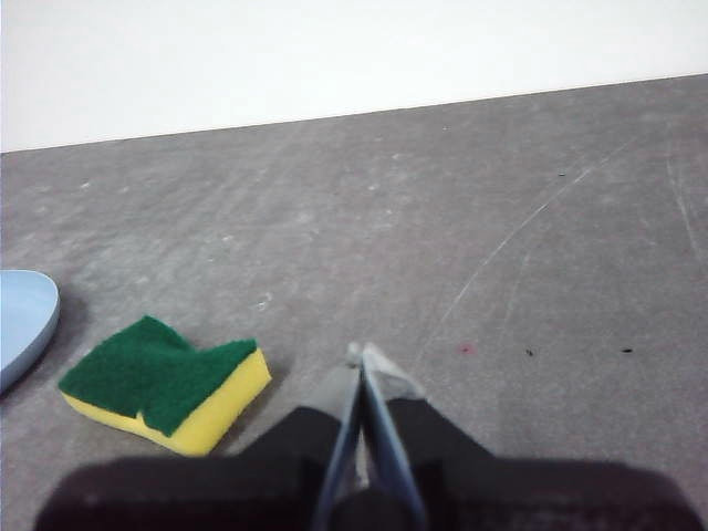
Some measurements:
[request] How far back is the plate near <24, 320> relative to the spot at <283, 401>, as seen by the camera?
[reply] 4.2 inches
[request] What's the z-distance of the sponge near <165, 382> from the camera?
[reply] 10.9 inches
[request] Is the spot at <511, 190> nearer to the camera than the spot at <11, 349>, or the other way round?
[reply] The spot at <11, 349>
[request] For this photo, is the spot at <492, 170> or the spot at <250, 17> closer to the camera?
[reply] The spot at <492, 170>
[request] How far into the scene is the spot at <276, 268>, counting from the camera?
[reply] 16.8 inches
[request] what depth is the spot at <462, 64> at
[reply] 28.4 inches
